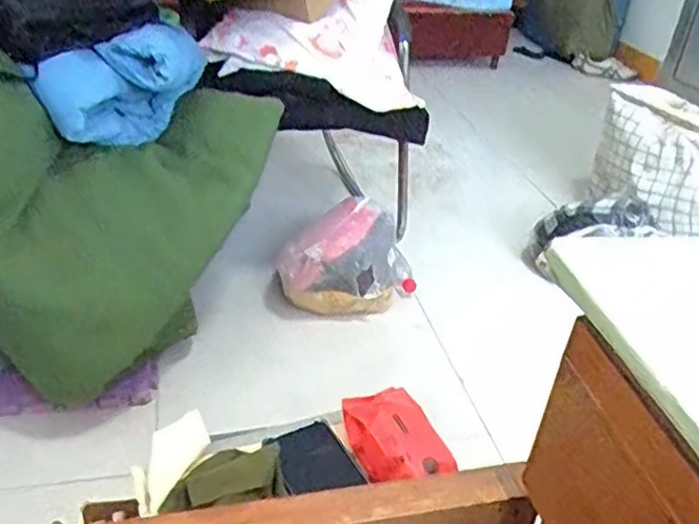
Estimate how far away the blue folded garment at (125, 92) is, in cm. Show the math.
Edges: (47, 115), (207, 61)
Real size ~ 33.4 cm
Size in the image = sqrt((207 - 47)**2 + (115 - 61)**2) = 169 px
Focal length ~ 690 px
Distance = focal length * real size / size in the image = 690 * 33.4 / 169 = 136.4 cm
